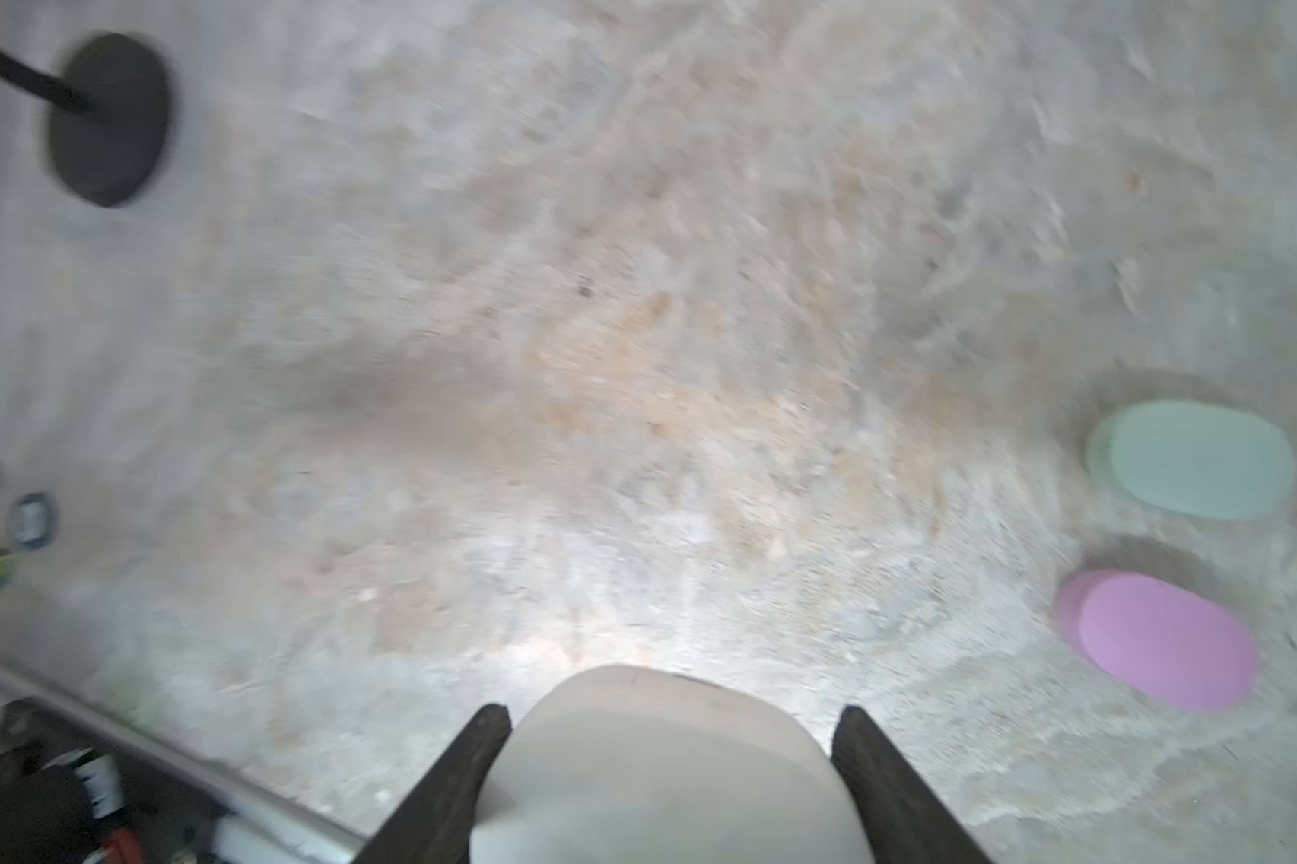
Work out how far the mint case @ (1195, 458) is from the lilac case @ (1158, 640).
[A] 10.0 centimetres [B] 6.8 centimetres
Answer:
B
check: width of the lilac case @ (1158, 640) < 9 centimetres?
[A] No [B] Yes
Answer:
B
